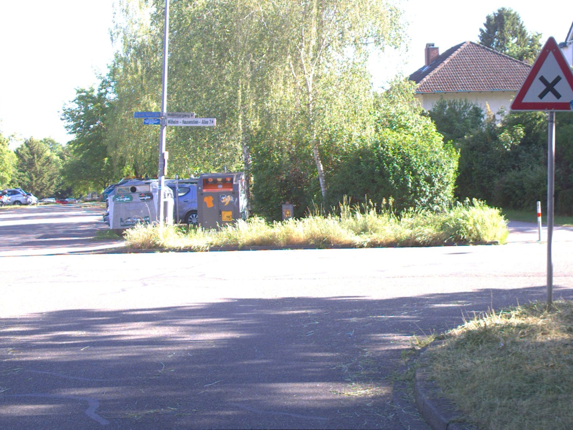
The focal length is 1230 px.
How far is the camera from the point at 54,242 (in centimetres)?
3554

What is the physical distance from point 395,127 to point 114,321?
82.2ft

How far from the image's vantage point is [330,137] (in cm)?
3484

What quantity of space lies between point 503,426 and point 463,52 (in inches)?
2645

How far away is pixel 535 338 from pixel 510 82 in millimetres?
61190

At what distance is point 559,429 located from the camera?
7.08 metres

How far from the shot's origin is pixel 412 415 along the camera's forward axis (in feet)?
27.5

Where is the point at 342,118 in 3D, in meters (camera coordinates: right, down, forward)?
(1.55, -2.65, 33.97)

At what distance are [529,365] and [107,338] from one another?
17.0ft

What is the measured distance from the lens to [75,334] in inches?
512

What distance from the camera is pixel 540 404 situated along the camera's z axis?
25.4 feet

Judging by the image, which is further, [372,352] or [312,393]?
[372,352]

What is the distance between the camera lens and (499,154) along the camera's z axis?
156 feet

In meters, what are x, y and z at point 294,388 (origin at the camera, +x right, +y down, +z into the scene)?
(0.06, 1.33, 9.46)

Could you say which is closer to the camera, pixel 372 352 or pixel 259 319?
pixel 372 352

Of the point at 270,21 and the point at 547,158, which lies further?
the point at 547,158

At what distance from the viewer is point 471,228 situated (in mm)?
29168

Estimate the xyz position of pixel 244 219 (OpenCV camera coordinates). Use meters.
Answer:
(-1.17, 0.12, 34.40)

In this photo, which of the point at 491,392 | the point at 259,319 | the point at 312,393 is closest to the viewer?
the point at 491,392

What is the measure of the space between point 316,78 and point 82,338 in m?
23.8

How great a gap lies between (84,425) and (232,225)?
26304 millimetres

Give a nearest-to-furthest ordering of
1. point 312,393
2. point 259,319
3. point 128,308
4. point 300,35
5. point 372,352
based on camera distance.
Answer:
point 312,393 < point 372,352 < point 259,319 < point 128,308 < point 300,35

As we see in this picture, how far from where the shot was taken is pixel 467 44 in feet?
251
